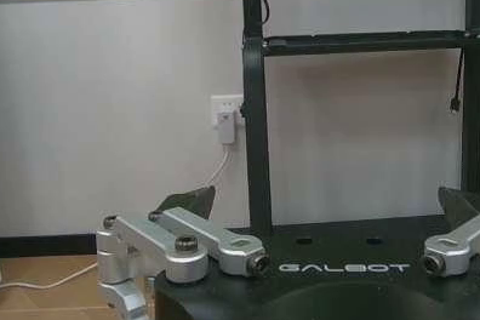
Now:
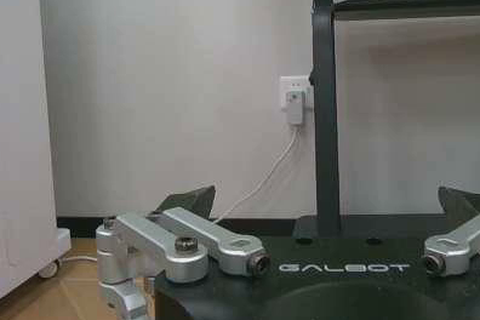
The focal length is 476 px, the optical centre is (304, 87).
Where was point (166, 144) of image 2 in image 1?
[96, 163]
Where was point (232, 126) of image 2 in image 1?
[163, 144]
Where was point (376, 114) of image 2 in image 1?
[305, 130]
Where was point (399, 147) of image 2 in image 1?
[327, 160]
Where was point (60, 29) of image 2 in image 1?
out of view
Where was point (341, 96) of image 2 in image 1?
[271, 114]
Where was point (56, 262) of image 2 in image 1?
out of view
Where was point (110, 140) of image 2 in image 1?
[35, 160]
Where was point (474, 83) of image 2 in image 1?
[396, 100]
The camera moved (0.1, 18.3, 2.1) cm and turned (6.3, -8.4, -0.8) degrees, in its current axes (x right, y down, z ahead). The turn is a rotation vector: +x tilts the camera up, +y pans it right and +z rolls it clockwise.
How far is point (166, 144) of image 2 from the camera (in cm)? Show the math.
Match in image 1: (96, 163)
Lens distortion: small
Corrected for the turn = (96, 163) rotated by (-6.3, 8.4, 0.8) degrees = (170, 210)
Shift in y = 210 - 144 = 66 px
Pixels from centre = 210 - 87 = 123 px
Depth = (focal length × move down - pixels from centre × move ahead) / shift = (476 × 18.3 - 123 × 2.1) / 66 = (8710.8 - 258.3) / 66 = 8452.5 / 66 = 128.1 cm
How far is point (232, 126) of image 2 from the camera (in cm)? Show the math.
Match in image 1: (163, 144)
Lens distortion: small
Corrected for the turn = (163, 144) rotated by (-6.3, 8.4, 0.8) degrees = (233, 194)
Shift in y = 194 - 126 = 68 px
Pixels from centre = 194 - 87 = 107 px
Depth = (focal length × move down - pixels from centre × move ahead) / shift = (476 × 18.3 - 107 × 2.1) / 68 = (8710.8 - 224.7) / 68 = 8486.1 / 68 = 124.8 cm
